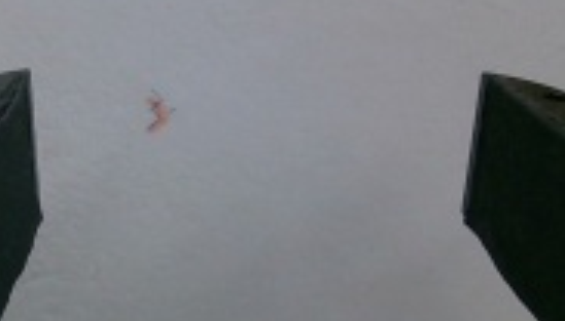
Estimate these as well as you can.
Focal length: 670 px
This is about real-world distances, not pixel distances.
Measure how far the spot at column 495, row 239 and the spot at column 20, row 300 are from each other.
3.9 inches.
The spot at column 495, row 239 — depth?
4.1 inches.
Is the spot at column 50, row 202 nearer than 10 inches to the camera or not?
Yes.
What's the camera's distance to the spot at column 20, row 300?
5.7 inches.
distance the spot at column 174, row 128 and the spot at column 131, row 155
0.5 inches.
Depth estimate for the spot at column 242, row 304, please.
6.0 inches.
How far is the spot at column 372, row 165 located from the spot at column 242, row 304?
1.9 inches.
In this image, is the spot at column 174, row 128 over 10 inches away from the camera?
No.
